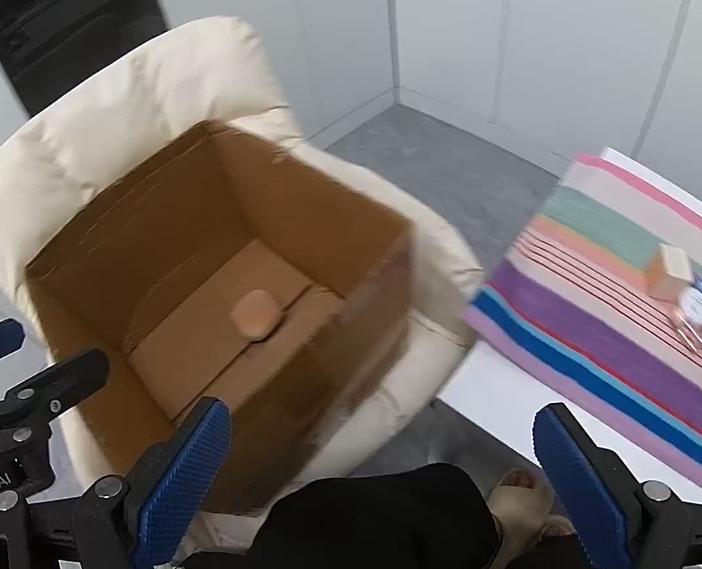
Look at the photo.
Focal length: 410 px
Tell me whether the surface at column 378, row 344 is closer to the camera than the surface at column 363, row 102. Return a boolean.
true
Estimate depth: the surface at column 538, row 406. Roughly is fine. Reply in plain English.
Estimated at 0.37 metres.
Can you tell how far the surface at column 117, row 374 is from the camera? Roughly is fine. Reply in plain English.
Estimated at 0.40 metres.
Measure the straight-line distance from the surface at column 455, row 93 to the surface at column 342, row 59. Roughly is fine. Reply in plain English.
Looks like 0.40 metres.
